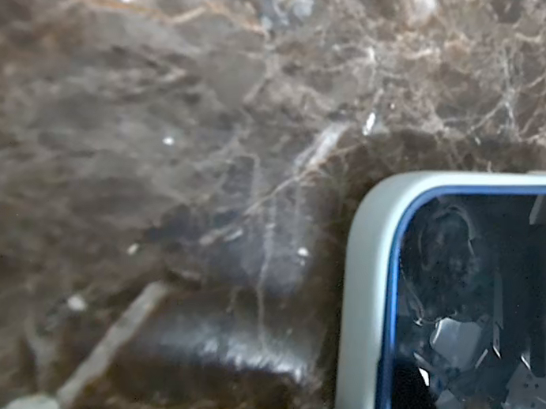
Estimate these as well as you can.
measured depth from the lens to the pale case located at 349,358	3.9in.
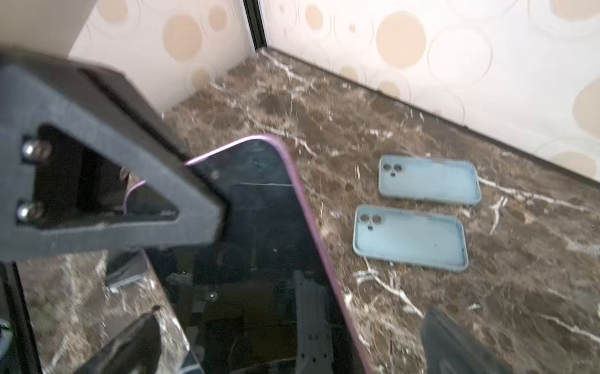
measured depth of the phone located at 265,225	4.0in.
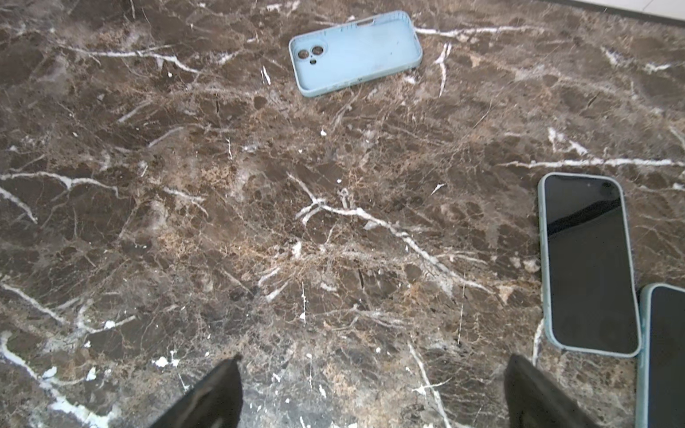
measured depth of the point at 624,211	9.9in.
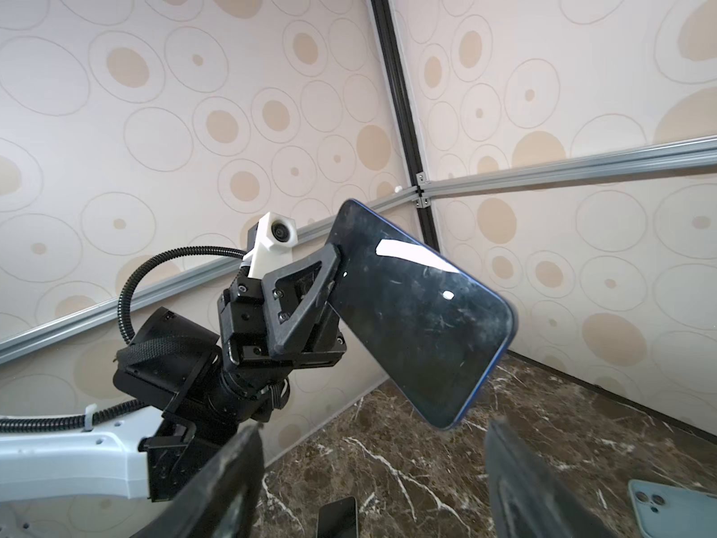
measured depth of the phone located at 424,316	6.3in.
